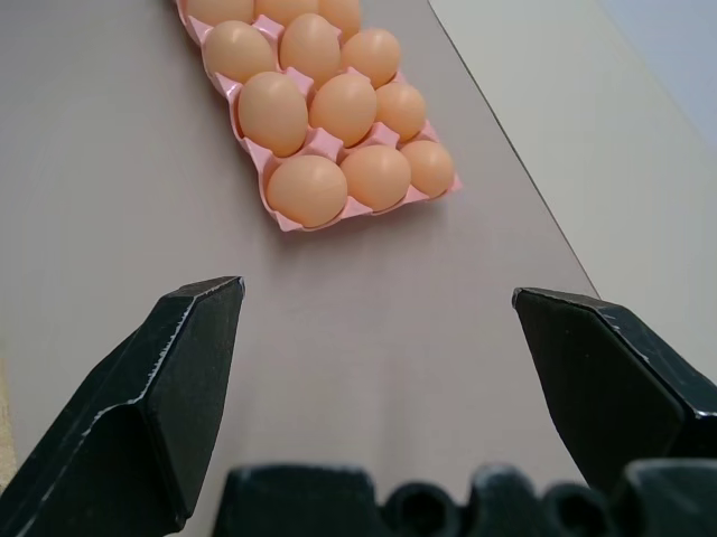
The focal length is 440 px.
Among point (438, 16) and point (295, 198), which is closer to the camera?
point (295, 198)

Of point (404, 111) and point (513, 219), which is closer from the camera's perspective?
point (404, 111)

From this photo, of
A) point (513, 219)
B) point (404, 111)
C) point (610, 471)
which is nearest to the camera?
point (610, 471)

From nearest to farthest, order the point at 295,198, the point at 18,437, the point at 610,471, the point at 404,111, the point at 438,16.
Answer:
the point at 610,471, the point at 18,437, the point at 295,198, the point at 404,111, the point at 438,16

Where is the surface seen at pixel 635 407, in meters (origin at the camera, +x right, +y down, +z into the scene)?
(0.042, 0.021, 0.064)

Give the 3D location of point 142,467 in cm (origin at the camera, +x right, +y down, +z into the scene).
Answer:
(-2.9, 2.8, 6.1)

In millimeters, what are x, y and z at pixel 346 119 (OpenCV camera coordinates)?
(-4, -90, 267)

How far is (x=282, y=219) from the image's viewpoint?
233mm

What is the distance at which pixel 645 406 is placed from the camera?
6.2cm

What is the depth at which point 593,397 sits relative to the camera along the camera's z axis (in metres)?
0.073

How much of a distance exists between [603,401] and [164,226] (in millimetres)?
217

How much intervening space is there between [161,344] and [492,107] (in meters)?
0.415

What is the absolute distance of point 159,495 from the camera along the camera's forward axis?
2.53 inches

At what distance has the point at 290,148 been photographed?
25.4 cm

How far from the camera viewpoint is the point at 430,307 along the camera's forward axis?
0.882 ft

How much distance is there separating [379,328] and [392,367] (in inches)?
0.90

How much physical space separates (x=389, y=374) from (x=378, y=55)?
21.5cm

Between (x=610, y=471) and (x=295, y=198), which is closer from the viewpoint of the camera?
(x=610, y=471)

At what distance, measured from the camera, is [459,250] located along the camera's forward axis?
11.96 inches

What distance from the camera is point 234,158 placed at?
27.2cm

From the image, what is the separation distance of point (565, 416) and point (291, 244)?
0.194 metres

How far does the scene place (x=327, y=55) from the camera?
0.928 ft

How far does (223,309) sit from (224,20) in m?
0.259
